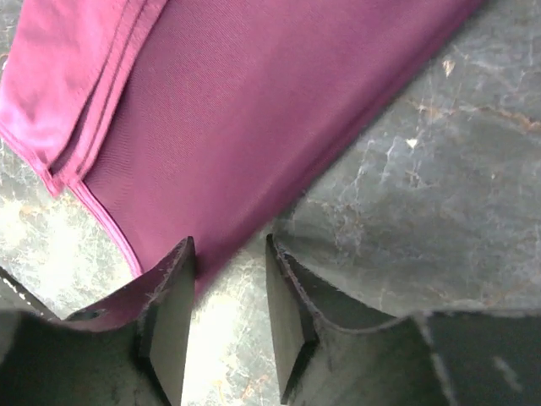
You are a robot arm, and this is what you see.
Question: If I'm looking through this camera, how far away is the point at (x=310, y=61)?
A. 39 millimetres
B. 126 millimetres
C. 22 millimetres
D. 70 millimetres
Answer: B.

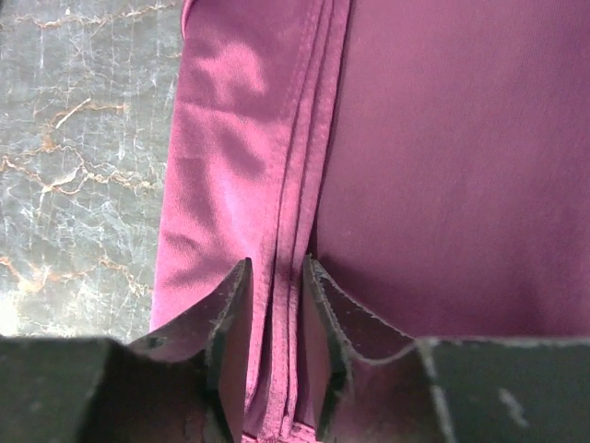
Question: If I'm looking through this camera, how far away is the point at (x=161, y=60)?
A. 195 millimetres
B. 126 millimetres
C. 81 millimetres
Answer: A.

